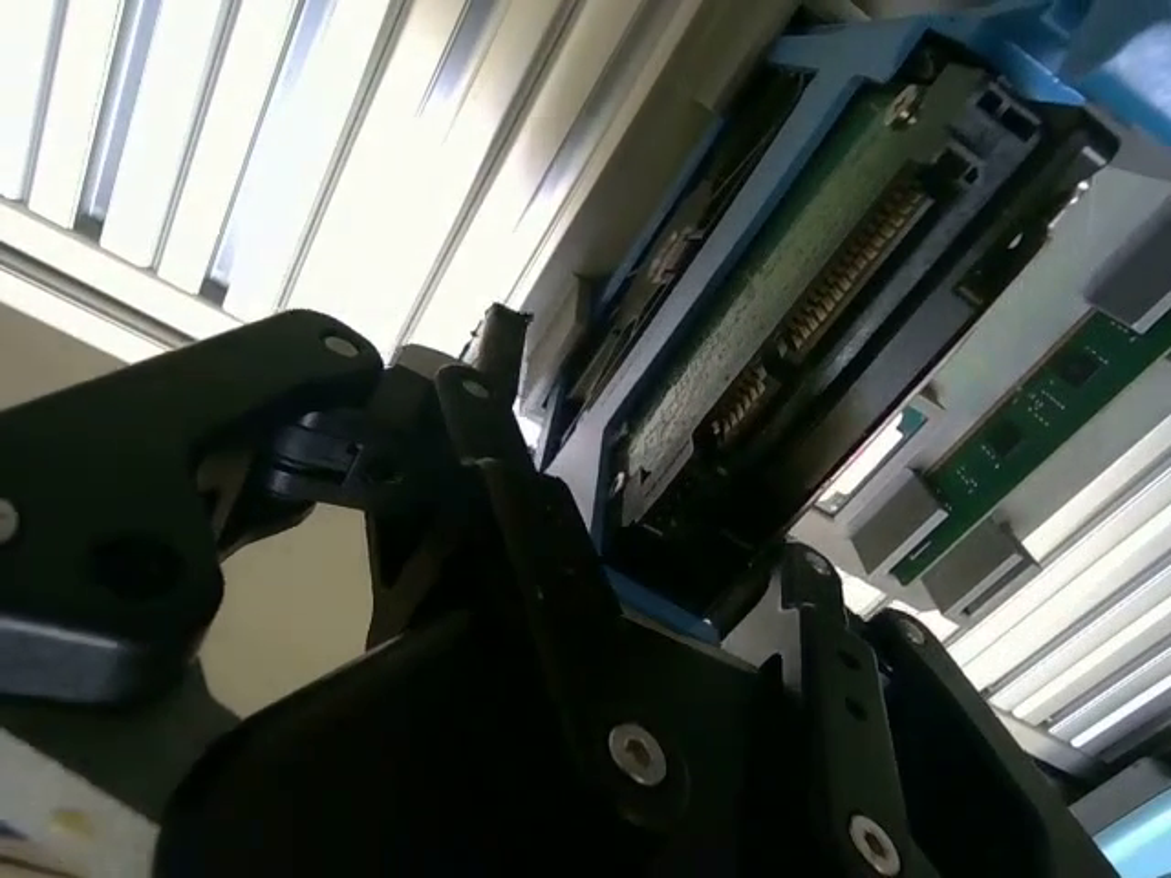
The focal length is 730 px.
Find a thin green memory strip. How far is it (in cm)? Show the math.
Position in the image: (1104, 355)
Endpoints: (998, 408), (1045, 460)
Span in pixels = sqrt((1045 - 998)^2 + (460 - 408)^2) = 70 px
Real span: about 2.1 cm
Depth = focal length * real span / span in pixels = 730 * 2.1 / 70 = 21.9 cm
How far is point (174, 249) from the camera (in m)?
0.234
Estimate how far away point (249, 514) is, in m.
0.092
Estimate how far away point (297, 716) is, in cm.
6.3
